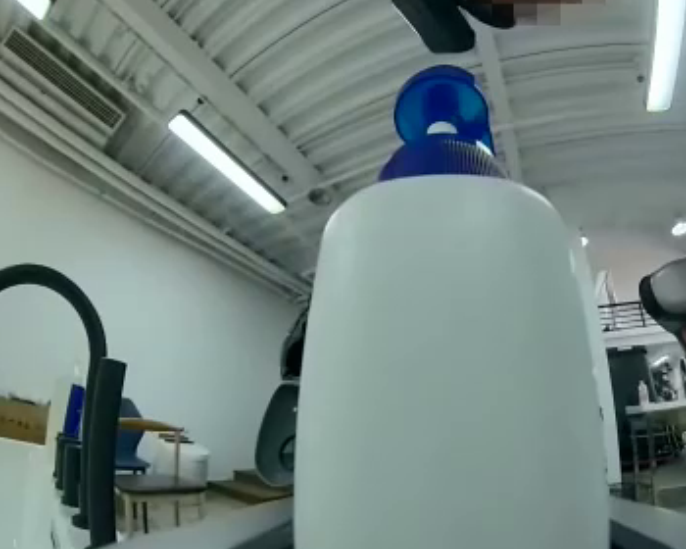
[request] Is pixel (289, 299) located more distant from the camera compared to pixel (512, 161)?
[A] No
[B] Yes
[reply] B
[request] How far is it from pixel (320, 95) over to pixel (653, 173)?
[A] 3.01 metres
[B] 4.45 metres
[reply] A
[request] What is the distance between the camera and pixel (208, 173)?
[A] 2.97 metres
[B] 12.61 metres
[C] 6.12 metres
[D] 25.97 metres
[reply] A
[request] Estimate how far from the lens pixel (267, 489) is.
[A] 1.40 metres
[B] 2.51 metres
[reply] B
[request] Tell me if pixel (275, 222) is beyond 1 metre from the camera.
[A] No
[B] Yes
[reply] B
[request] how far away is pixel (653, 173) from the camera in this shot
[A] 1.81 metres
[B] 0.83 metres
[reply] A
